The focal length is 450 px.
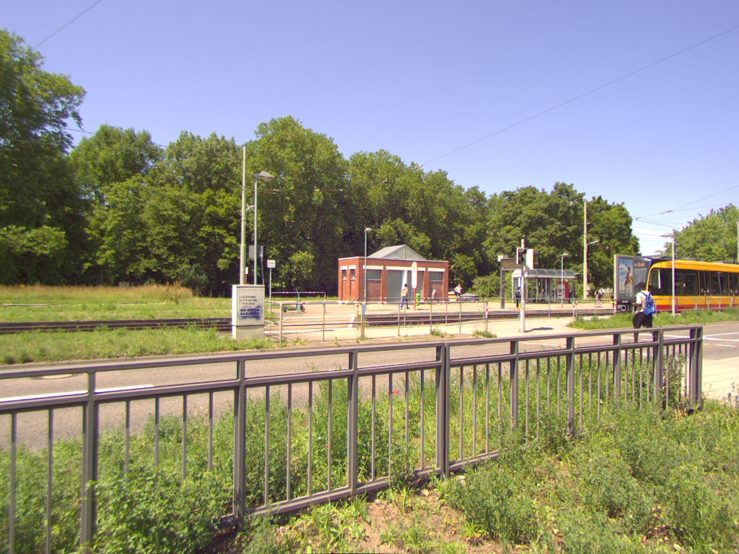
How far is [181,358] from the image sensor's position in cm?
985

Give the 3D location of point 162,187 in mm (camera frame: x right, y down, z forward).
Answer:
(-26804, -11129, 57879)

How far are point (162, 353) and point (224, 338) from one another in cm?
166

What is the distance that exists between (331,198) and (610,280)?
1874 inches

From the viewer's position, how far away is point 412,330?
48.3 ft

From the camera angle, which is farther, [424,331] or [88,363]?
[424,331]

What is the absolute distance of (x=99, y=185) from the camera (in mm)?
58514

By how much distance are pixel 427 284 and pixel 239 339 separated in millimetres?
26247

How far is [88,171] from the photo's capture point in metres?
61.2

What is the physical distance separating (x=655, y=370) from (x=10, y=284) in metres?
44.2

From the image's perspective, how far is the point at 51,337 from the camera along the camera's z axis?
9.59 metres

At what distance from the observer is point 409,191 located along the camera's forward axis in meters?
70.5

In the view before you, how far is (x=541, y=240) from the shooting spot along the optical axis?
214ft

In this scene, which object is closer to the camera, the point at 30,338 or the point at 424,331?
the point at 30,338

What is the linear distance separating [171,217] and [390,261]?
26.7 m

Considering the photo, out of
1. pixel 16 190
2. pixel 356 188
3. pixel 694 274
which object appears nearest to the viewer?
pixel 694 274

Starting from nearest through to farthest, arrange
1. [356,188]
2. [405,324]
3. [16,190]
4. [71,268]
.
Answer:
[405,324], [16,190], [71,268], [356,188]

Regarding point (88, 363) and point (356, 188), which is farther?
point (356, 188)

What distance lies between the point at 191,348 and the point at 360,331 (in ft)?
15.7

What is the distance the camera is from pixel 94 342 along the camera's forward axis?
31.6ft

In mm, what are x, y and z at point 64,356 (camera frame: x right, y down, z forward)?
(-6045, 1520, 8774)

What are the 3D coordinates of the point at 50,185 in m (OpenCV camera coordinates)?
(-28.44, -7.82, 39.50)

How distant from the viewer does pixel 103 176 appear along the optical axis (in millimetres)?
62685
